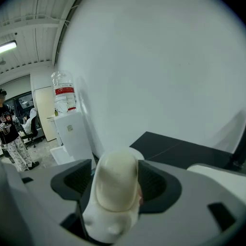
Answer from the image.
<question>Is the spot at pixel x=145, y=105 less than 240mm out from the lens?
Options: Yes | No</question>
<answer>No</answer>
<question>Kindly provide the distance between the spot at pixel x=100, y=170 and the spot at pixel x=179, y=152.
Options: 246mm | 412mm</question>
<answer>246mm</answer>
<question>What's the camera-distance offset of the spot at pixel x=53, y=102 beyond the spot at pixel x=100, y=170?
Options: 2501mm | 1642mm</question>
<answer>1642mm</answer>
<question>What's nearer the camera in this picture, the spot at pixel x=179, y=152 or the spot at pixel x=172, y=110?
Options: the spot at pixel x=172, y=110 | the spot at pixel x=179, y=152</question>
<answer>the spot at pixel x=179, y=152</answer>
<question>Given the spot at pixel x=123, y=81 and the spot at pixel x=141, y=59, return the one closer to the camera.
Options: the spot at pixel x=123, y=81 | the spot at pixel x=141, y=59</question>
<answer>the spot at pixel x=141, y=59</answer>
